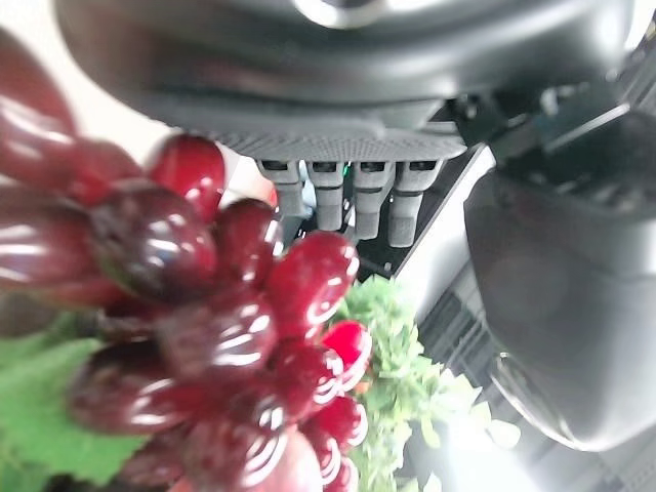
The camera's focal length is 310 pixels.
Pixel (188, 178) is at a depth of 9cm.
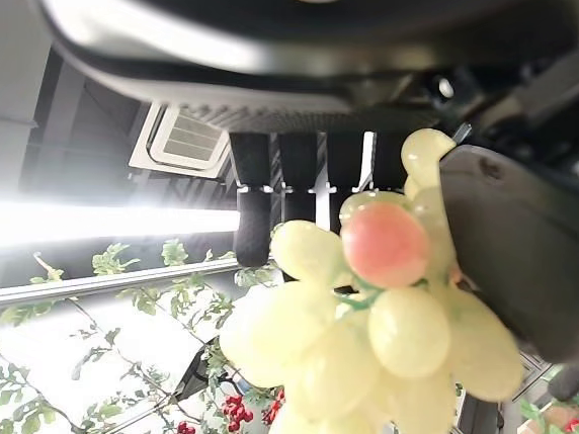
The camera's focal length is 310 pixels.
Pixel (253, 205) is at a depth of 14cm.
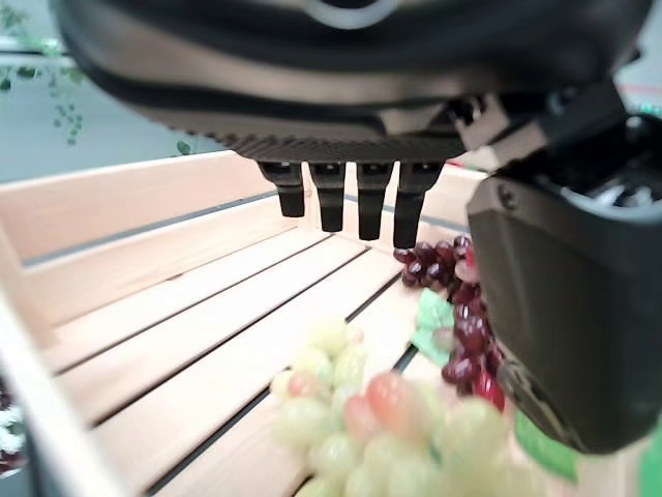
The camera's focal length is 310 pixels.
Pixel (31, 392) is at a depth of 11cm.
